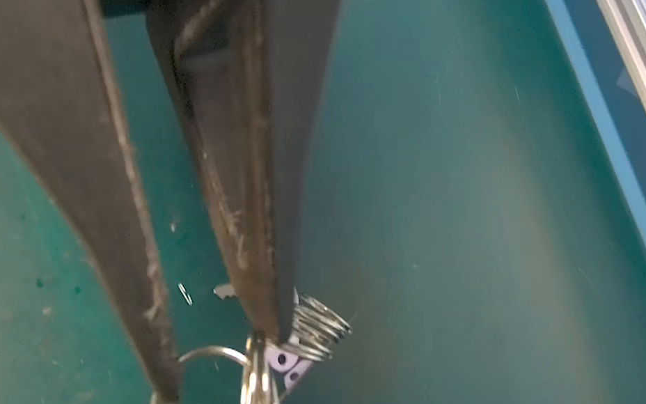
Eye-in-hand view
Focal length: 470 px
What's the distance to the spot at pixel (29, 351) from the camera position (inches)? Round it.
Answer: approximately 8 in
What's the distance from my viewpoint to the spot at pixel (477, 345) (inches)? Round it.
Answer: approximately 14 in
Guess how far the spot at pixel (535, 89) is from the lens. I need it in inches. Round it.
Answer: approximately 21 in
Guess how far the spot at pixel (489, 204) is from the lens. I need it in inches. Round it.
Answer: approximately 17 in
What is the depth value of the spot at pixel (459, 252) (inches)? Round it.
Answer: approximately 15 in
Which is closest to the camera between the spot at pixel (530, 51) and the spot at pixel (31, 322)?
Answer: the spot at pixel (31, 322)
